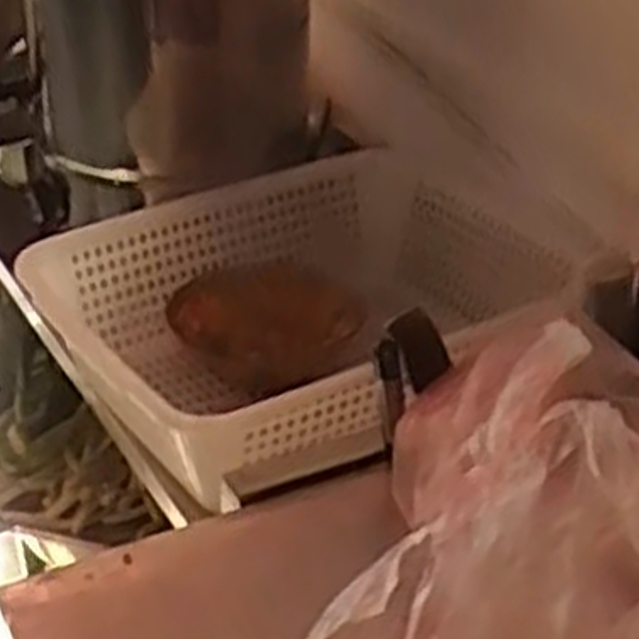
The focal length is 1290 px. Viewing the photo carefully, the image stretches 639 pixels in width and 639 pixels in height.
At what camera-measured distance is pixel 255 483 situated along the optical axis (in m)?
0.898

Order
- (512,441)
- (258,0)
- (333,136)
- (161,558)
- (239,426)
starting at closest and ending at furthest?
(512,441) < (161,558) < (239,426) < (258,0) < (333,136)

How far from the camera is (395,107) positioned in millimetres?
1276

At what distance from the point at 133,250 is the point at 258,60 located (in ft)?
0.751

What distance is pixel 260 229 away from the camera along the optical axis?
1249mm

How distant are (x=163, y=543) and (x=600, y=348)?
1.163 feet

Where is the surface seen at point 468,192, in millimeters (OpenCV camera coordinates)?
(146, -124, 1292)

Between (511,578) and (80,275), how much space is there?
0.665 metres

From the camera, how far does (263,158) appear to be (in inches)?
51.55

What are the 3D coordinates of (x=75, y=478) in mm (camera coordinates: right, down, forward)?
(-240, 157, 1250)

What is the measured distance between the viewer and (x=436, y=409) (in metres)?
0.831

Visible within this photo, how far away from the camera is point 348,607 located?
657 mm

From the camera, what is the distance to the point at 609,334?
38.38 inches

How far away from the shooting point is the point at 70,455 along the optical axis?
125.7 cm

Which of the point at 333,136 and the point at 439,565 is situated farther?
the point at 333,136

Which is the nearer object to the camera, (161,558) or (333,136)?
(161,558)

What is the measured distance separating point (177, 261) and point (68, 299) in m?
0.110

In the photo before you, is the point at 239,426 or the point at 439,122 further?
the point at 439,122

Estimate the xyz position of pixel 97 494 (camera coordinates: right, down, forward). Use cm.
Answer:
(-21.7, 17.1, 124.5)

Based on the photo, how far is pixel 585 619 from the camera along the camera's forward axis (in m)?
0.579

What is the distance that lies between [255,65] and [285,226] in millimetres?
157

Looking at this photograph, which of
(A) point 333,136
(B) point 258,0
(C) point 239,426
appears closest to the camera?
(C) point 239,426

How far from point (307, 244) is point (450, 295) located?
154 mm
